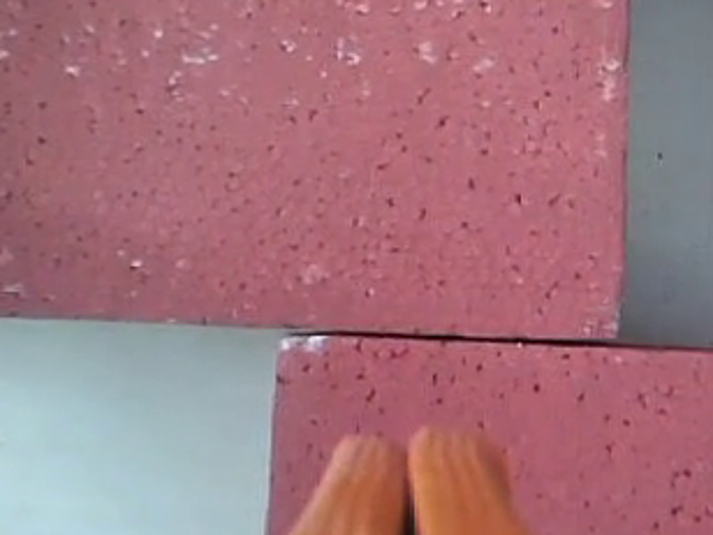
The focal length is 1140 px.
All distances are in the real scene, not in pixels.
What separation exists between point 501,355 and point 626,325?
0.058 metres

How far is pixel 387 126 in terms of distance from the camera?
26.3 cm

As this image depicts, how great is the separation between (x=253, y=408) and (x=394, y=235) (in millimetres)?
78

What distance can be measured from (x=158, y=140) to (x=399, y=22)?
64 millimetres

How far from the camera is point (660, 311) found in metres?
0.297

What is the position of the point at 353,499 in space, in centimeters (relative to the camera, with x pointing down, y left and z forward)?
(2.0, 0.0, 10.0)

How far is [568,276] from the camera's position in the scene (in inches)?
10.01

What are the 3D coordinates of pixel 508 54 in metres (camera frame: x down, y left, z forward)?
(-0.049, -0.035, 0.259)

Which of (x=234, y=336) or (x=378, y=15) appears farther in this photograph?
(x=234, y=336)

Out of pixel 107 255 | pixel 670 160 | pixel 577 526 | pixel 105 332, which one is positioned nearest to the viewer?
pixel 577 526

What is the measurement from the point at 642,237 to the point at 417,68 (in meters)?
0.081

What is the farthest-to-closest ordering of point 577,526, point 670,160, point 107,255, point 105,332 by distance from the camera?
point 105,332 → point 670,160 → point 107,255 → point 577,526

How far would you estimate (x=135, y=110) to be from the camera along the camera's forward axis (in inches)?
10.78

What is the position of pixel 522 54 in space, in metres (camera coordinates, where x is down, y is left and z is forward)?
(-0.049, -0.038, 0.259)

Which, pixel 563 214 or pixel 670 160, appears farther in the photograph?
pixel 670 160

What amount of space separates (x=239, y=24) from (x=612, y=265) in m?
0.104

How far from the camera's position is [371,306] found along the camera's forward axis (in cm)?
26.2

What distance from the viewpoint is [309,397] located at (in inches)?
10.25

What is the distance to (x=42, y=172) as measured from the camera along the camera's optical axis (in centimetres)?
27.7

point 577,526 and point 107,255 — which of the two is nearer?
point 577,526

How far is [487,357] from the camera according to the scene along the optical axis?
0.255 m

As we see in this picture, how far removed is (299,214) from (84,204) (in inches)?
2.05

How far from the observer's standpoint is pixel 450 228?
260 millimetres
